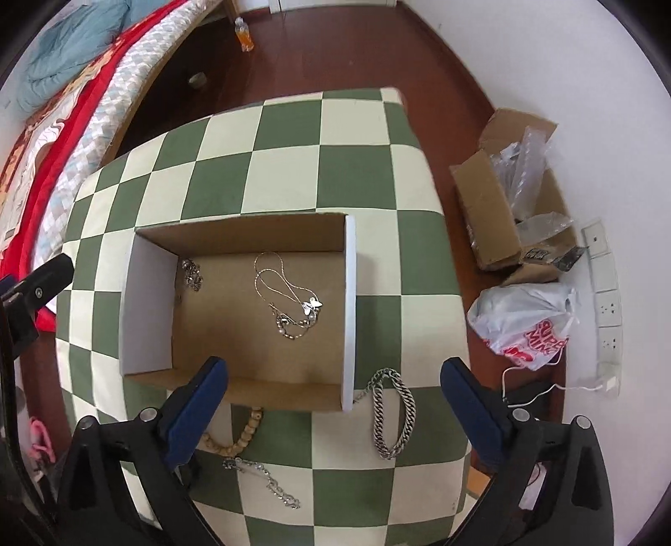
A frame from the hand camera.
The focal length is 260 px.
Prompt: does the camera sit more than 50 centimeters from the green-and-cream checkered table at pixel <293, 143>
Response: Nope

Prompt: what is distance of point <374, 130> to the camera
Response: Point <374, 130> sits about 24.0 centimeters away.

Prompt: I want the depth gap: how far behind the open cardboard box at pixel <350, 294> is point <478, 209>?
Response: Approximately 39.6 centimeters.

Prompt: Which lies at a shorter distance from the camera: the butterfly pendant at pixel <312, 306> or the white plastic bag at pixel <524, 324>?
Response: Pretty sure it's the butterfly pendant.

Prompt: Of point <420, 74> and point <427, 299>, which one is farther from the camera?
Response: That's point <420, 74>.

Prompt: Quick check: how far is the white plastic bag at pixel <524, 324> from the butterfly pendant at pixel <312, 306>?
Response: They're about 52.3 centimeters apart.

